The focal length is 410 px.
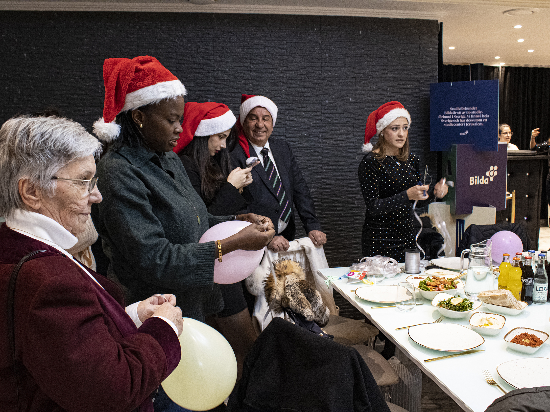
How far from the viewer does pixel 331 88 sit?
12.1 ft

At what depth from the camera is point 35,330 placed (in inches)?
28.0

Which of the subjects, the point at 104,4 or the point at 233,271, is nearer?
the point at 233,271

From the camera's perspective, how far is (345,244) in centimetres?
389

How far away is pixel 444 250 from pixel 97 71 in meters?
3.07

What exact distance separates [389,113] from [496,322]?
1630 millimetres

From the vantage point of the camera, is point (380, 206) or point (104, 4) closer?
point (380, 206)

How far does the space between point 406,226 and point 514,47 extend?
5140 millimetres

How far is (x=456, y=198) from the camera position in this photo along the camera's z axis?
10.6 ft

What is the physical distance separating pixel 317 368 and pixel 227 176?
1.42 metres

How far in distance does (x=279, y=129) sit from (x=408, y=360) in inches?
87.2

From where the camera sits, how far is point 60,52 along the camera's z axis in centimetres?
323

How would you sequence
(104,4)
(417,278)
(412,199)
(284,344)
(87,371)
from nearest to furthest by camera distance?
(87,371)
(284,344)
(417,278)
(412,199)
(104,4)

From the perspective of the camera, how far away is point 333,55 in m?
3.66

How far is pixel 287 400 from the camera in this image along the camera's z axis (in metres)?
1.24

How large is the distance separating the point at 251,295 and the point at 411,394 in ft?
3.30

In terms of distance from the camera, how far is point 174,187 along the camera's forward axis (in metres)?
1.53

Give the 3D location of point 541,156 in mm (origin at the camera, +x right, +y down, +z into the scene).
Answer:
(3453, -641, 5379)

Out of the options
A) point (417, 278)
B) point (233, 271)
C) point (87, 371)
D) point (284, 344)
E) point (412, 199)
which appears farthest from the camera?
point (412, 199)

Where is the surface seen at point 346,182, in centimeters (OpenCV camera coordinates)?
(66, -22, 382)

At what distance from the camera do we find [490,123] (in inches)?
129

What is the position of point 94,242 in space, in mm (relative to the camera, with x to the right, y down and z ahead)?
(-948, 191, 2161)
